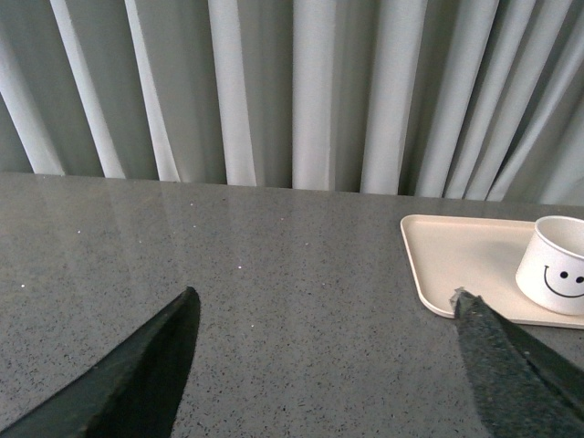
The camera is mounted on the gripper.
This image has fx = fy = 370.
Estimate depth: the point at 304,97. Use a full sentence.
Seen from the camera, the point at 304,97 lies at a depth of 594 millimetres.
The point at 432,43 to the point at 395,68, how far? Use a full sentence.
The real-world distance between the point at 432,43 and the point at 395,68 is approximately 72 millimetres.
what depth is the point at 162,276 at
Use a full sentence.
The camera sees the point at 162,276 at a depth of 471 millimetres.
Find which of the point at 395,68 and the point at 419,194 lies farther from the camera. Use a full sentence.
Depth comparison of the point at 395,68 and the point at 419,194: the farther is the point at 419,194.
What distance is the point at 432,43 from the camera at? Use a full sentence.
Along the camera's viewing axis, the point at 432,43 is 553 millimetres out.
